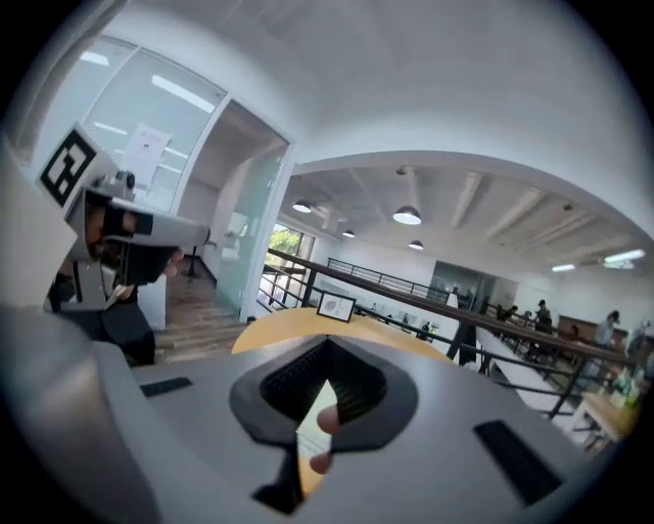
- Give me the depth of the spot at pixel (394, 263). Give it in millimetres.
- 5877 mm
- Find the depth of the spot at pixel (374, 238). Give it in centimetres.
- 641.4 cm
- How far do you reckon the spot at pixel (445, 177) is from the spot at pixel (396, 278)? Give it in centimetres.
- 400.1 cm
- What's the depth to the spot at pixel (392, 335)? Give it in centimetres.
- 78.9 cm
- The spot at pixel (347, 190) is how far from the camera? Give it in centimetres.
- 474.4 cm
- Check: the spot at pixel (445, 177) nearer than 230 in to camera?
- Yes
